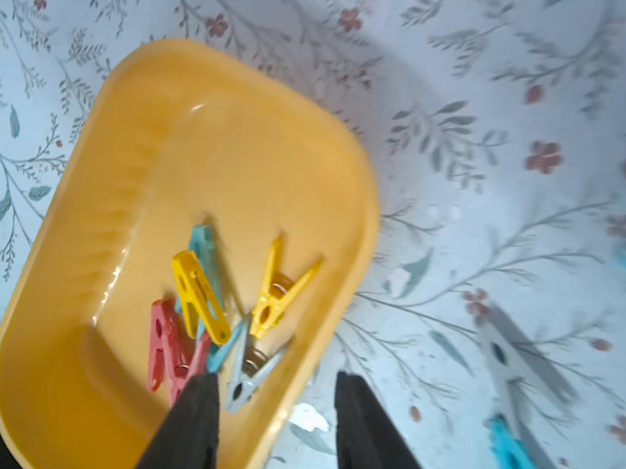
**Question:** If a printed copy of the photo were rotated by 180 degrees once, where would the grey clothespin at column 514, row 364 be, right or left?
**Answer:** Left

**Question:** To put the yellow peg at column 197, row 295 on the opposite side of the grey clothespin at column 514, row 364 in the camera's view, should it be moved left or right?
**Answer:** Right

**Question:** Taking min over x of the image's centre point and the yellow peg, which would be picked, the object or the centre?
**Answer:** The object

